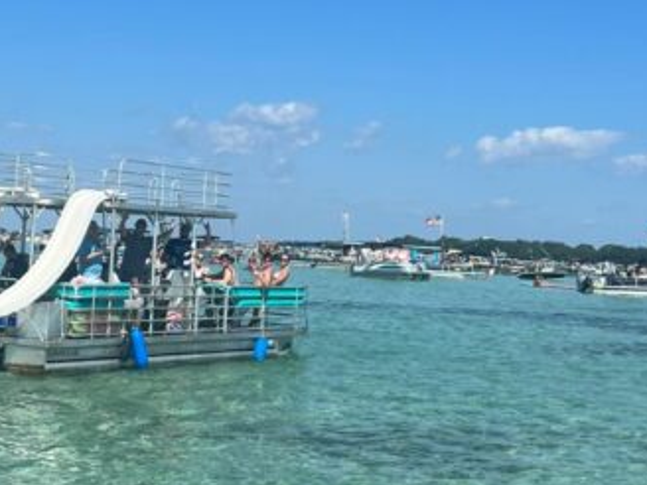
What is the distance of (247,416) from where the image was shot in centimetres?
2108

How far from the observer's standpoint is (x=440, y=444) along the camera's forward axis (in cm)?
1966

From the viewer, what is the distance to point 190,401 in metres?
22.5

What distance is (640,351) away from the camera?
4742 centimetres

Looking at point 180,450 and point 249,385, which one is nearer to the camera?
point 180,450

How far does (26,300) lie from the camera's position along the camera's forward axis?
945 inches

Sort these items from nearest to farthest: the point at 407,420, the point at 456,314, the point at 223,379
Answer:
1. the point at 407,420
2. the point at 223,379
3. the point at 456,314

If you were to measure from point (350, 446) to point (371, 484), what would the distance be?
2.97 metres

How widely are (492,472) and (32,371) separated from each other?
11.7 m

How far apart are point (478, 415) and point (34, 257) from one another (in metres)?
12.5

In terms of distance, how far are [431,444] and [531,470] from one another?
2.26m

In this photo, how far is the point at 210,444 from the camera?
18.0m

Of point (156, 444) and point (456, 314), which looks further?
point (456, 314)

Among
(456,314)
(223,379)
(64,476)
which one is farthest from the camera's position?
(456,314)

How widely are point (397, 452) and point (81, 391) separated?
7808 millimetres

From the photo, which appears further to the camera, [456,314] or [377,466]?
[456,314]

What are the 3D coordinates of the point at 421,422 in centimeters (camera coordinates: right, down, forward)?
(200, 373, 2203)

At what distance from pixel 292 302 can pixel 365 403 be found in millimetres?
8141

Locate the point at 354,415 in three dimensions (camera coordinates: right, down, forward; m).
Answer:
(0.63, 3.67, 22.51)

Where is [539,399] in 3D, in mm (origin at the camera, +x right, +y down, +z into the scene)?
(5495, 4019, 27510)

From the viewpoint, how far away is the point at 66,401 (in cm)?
2144

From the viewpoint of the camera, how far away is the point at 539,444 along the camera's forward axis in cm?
2042

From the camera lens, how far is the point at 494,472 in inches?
688
